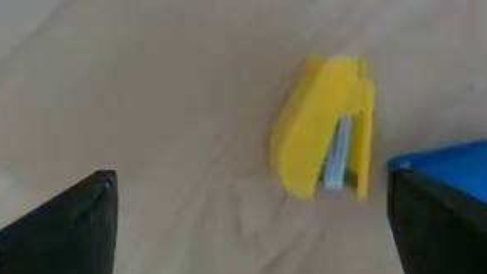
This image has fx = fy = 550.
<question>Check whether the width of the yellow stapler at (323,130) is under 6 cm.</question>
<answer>yep</answer>
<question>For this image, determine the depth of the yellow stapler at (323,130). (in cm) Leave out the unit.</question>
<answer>14</answer>
